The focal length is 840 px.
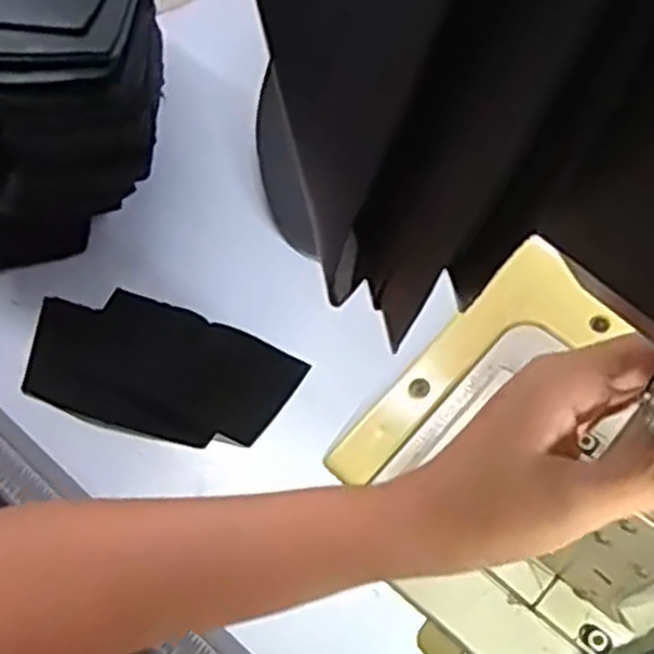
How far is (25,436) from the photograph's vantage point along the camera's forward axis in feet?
1.639

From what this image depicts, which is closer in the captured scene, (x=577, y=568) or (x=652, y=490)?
(x=652, y=490)

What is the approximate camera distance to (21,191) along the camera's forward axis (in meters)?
0.498

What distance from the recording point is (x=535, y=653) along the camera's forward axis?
44.3cm

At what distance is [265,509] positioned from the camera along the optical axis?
319 millimetres

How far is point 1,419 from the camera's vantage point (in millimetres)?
508

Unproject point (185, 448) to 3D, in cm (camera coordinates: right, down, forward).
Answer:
(-8.6, 7.4, 49.7)

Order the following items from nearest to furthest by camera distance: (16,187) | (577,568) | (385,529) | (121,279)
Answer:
(385,529) < (577,568) < (16,187) < (121,279)

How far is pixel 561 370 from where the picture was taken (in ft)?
0.950

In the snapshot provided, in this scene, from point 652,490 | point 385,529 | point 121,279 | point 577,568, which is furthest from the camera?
point 121,279

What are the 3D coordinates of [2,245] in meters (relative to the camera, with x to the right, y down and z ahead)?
(-0.210, -0.051, 0.538)

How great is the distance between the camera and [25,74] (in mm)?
420

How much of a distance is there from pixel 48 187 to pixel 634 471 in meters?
0.371

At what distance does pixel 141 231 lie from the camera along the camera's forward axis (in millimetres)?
569

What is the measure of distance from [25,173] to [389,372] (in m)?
0.244

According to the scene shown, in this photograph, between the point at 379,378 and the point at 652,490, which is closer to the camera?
the point at 652,490

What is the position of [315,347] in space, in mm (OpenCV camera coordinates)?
(-8, 14, 535)

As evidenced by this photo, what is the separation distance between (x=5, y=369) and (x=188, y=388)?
4.60 inches

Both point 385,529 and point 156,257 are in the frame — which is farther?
point 156,257

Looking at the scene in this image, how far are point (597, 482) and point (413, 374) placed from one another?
0.251 metres

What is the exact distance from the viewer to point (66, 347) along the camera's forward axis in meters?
0.532

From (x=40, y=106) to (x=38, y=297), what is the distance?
15.5cm

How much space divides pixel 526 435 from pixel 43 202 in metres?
0.347
